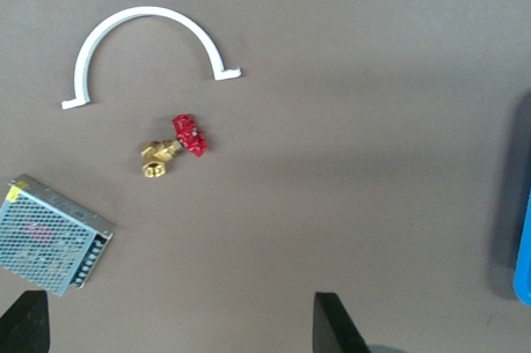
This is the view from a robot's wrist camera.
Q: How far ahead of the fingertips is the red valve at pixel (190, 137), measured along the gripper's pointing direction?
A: The red valve at pixel (190, 137) is 32 centimeters ahead.
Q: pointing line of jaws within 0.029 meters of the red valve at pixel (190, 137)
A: no
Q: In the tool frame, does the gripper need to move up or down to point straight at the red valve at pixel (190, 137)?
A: In the gripper's frame, pointing straight at the red valve at pixel (190, 137) requires the gripper to move up.
